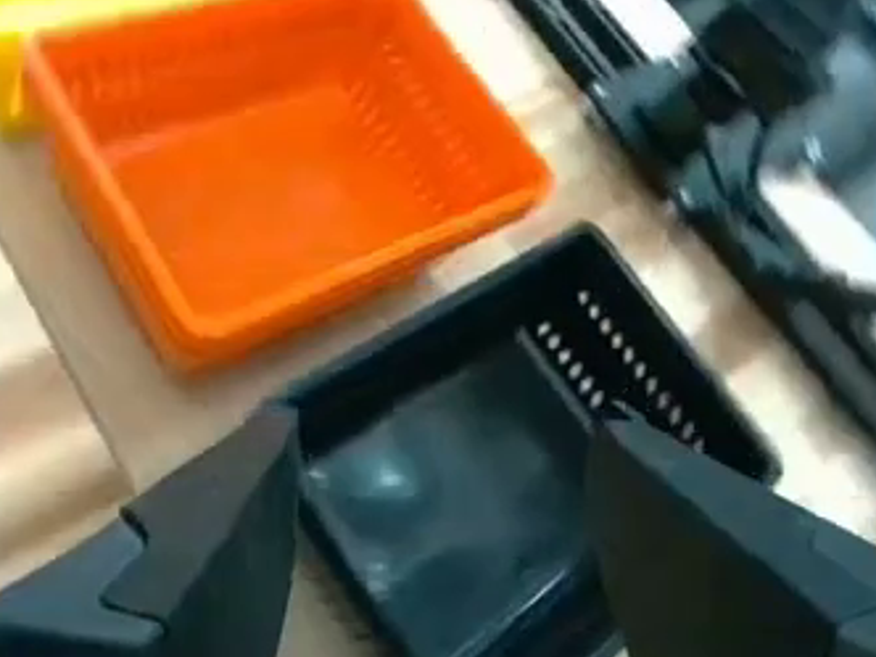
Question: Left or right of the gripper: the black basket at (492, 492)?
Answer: right

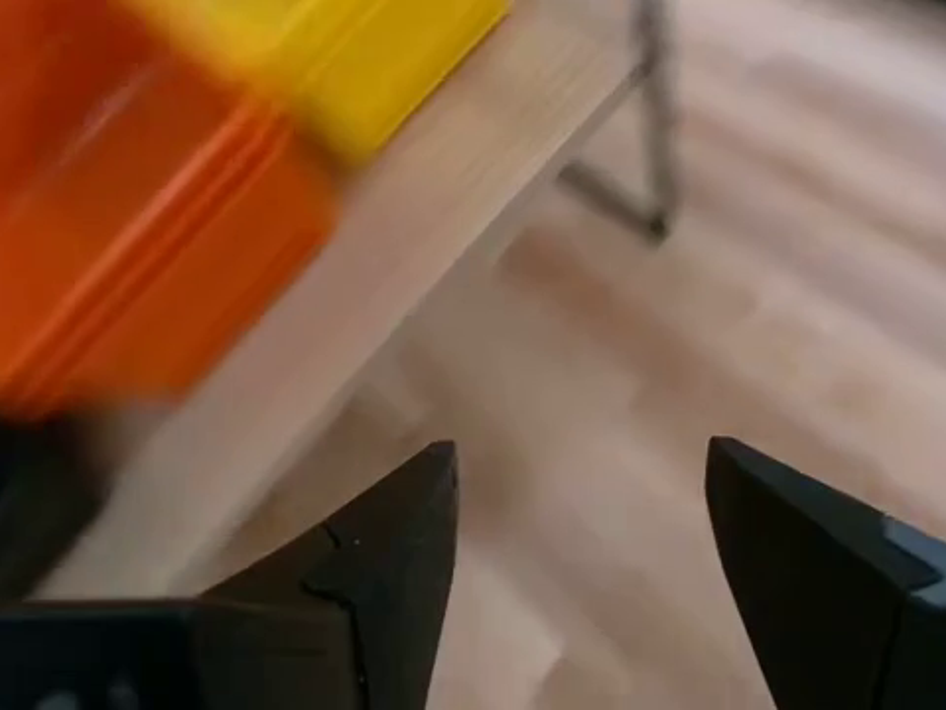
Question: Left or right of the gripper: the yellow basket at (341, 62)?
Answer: left

